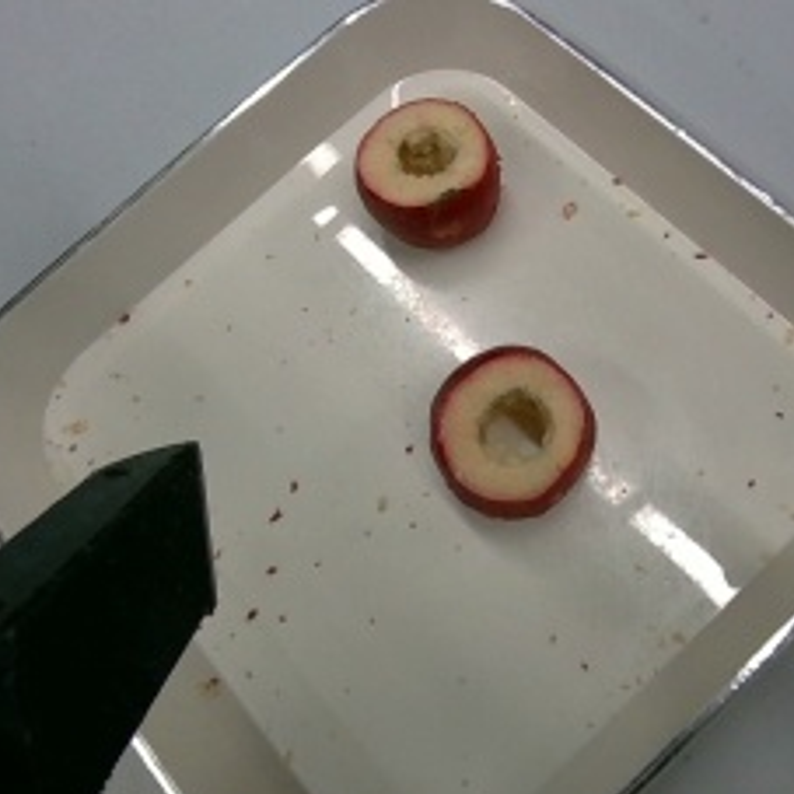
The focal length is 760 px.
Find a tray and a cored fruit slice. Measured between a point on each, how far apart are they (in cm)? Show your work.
Tray: pixel (452, 673), depth ≈ 14.2 cm
Cored fruit slice: pixel (508, 410), depth ≈ 13.8 cm
Gap in the image plane ≈ 5.0 cm
Depth gap = 14.2 - 13.8 = 0.4 cm
Distance = √(gap in the image plane² + depth gap²) = √(5.0² + 0.4²) = 5.0 cm
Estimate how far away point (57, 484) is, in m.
0.163
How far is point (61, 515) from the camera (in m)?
0.074
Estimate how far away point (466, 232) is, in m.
0.158
